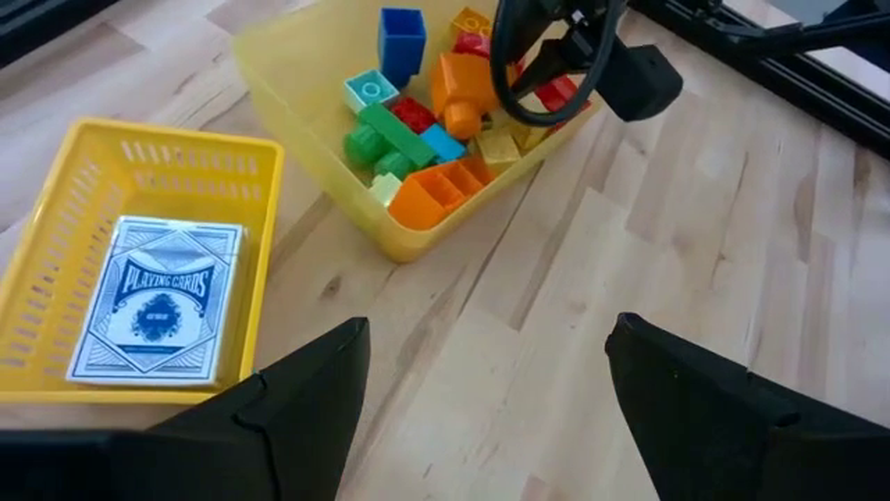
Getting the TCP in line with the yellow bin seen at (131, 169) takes 20.7 cm left and 1.1 cm up.
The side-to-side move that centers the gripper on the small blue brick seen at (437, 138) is 2.0 cm left.
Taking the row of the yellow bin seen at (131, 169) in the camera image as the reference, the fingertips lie below it.
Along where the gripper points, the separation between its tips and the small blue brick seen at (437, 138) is 24.5 cm.
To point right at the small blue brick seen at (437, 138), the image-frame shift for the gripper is up.
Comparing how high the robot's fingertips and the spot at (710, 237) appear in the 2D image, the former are lower.
